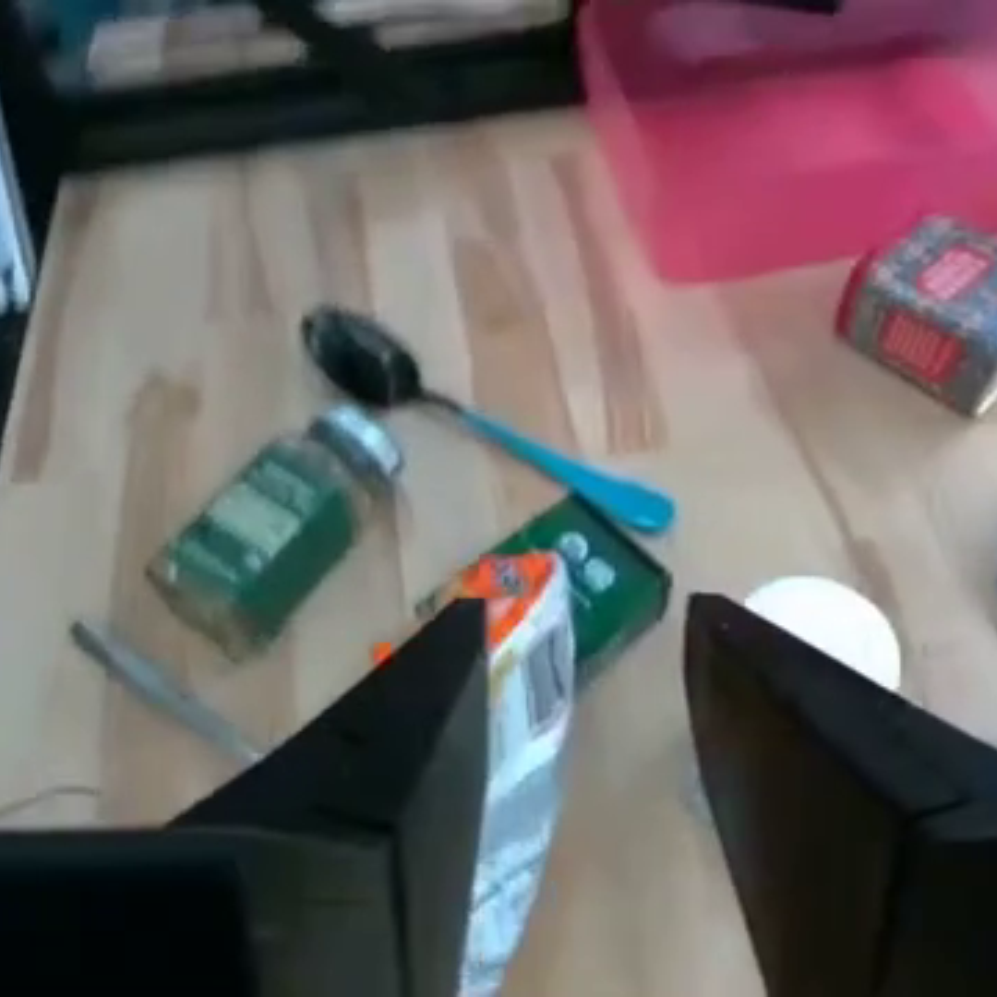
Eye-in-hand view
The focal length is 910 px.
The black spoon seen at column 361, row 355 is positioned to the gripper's left.
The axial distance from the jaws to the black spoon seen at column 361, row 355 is 12.7in.
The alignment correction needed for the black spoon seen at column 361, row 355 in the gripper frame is 3.4in left and 1.3in down.
